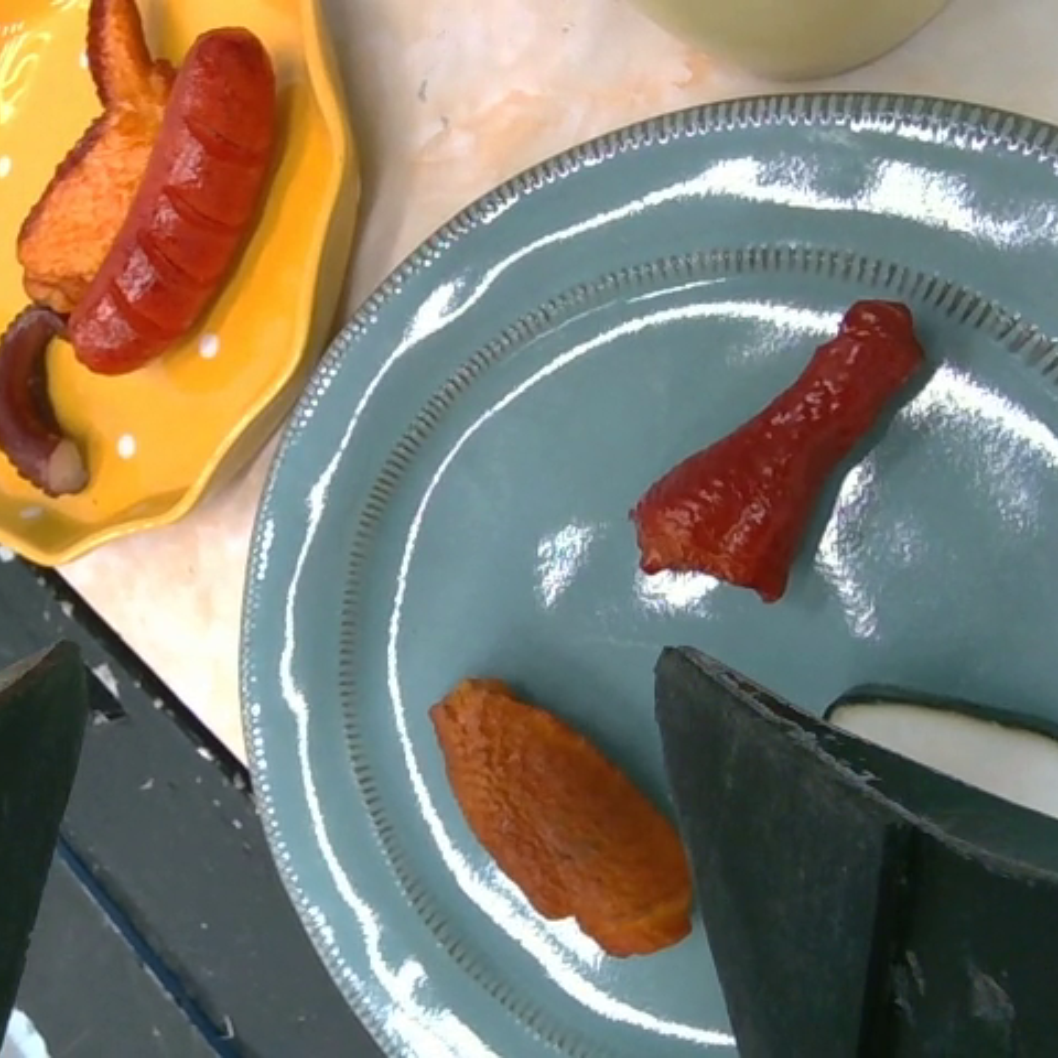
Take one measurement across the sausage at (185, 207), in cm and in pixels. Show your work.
Real size ~ 2.9 cm
Edges: (140, 187), (247, 235)
Apparent size = sqrt((247 - 140)**2 + (235 - 187)**2) = 117 px
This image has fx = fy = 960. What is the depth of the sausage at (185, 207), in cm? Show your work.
Distance from the camera = focal length * real size / apparent size = 960 * 2.9 / 117 = 23.8 cm
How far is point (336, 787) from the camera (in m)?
0.229
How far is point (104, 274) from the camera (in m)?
0.247
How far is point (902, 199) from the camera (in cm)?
16.7
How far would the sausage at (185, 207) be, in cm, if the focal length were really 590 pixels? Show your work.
Distance from the camera = focal length * real size / apparent size = 590 * 2.9 / 117 = 14.6 cm
